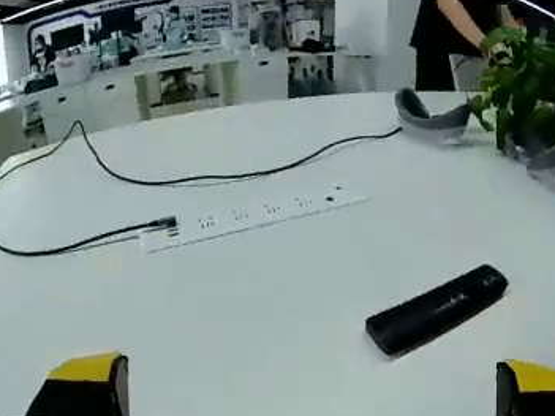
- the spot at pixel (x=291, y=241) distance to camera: 36.4 centimeters.
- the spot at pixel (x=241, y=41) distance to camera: 279.9 centimeters.
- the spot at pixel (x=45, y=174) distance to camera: 57.7 centimeters.
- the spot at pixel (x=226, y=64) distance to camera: 250.7 centimeters.
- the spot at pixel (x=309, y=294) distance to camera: 29.3 centimeters.
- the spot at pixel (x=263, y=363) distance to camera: 23.3 centimeters.
